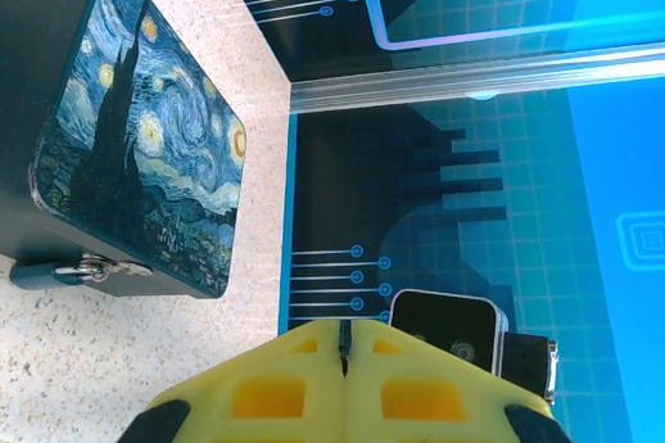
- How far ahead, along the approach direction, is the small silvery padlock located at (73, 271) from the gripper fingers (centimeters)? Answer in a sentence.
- In the gripper's forward direction, the gap from the tips to the small silvery padlock located at (73, 271) measures 12.7 centimeters.
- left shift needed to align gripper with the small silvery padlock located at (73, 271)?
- Yes.
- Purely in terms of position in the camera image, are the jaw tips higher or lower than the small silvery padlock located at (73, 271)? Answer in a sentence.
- In the camera image, the jaw tips appear lower than the small silvery padlock located at (73, 271).
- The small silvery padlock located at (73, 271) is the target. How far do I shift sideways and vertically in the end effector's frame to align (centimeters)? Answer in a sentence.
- Aligning the claw with the small silvery padlock located at (73, 271) in the gripper's frame takes 13.6 centimeters to the left and 8.8 centimeters down.
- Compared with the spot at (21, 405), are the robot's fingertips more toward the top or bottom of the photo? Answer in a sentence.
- The robot's fingertips are nearer the top of the photo than the spot at (21, 405).
